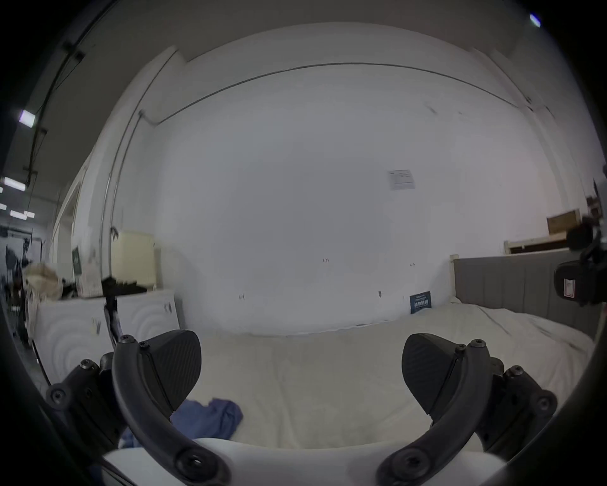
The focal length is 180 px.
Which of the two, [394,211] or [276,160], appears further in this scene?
[276,160]

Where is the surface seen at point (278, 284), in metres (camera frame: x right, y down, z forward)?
(-0.175, 0.281, 1.207)

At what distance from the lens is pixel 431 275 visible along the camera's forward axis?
1.081 meters

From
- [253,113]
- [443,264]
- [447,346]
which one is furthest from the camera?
[253,113]

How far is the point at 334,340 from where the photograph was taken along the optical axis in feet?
2.858

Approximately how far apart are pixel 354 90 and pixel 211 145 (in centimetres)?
152.1

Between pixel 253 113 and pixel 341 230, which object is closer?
pixel 341 230

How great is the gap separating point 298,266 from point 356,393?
2.838ft

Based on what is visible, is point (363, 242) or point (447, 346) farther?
point (363, 242)

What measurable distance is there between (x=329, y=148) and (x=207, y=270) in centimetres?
135.5

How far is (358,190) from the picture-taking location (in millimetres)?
1212

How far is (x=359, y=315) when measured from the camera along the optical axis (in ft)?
3.661

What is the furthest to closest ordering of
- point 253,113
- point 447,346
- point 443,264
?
point 253,113 → point 443,264 → point 447,346

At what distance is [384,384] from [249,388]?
0.463 meters

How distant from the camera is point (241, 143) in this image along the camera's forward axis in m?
1.377

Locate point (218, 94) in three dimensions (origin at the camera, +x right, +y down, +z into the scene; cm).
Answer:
(-104.7, -184.4, 154.9)

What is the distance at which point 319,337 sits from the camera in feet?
3.147

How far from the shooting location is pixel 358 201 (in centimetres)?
120.4

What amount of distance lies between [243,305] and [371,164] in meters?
1.421

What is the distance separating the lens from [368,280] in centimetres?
113.9

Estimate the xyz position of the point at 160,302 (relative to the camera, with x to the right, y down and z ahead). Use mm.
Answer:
(-1057, 431, 1004)

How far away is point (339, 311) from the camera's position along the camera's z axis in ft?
3.726

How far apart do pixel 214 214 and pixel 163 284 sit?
2.828ft
